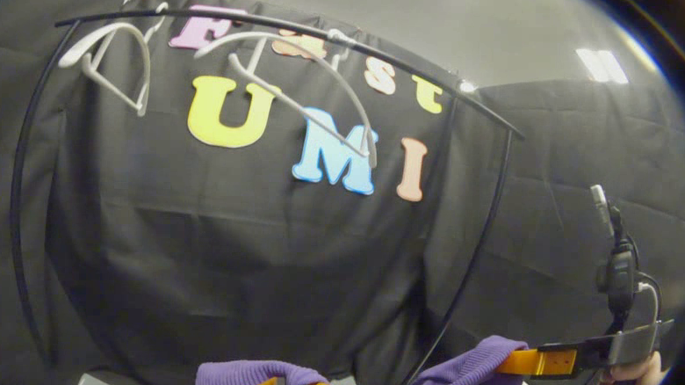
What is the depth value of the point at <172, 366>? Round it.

79 cm

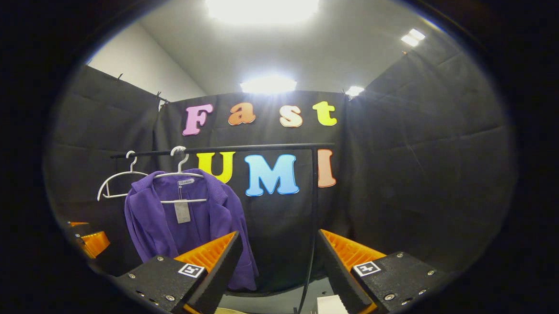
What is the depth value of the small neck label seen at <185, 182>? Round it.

43 cm

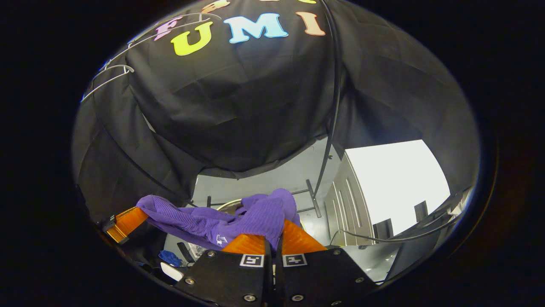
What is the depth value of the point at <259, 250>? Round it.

8 cm

